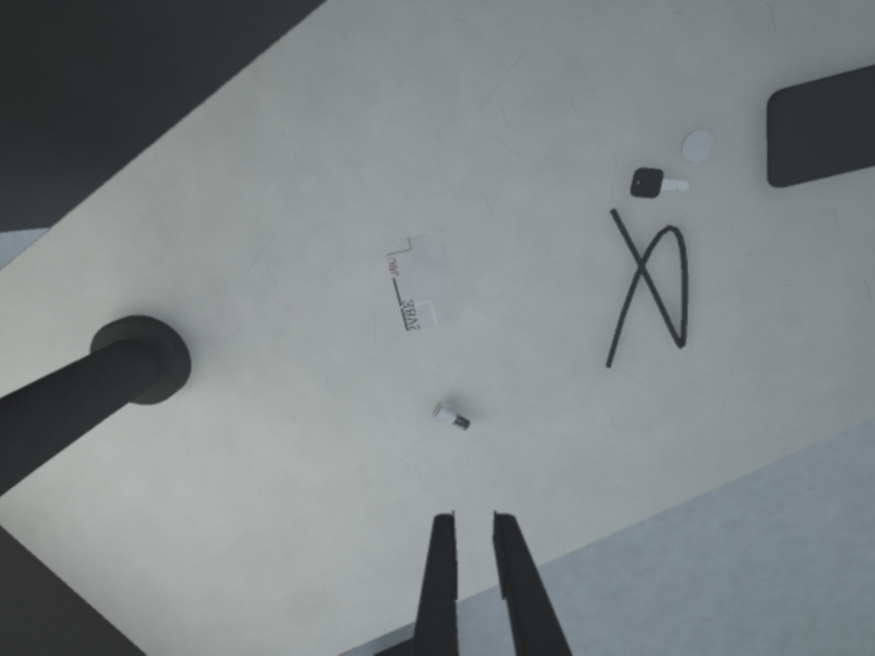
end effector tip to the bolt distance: 30.5 cm
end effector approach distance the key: 29.0 cm
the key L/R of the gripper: right
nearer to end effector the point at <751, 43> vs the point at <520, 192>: the point at <520, 192>
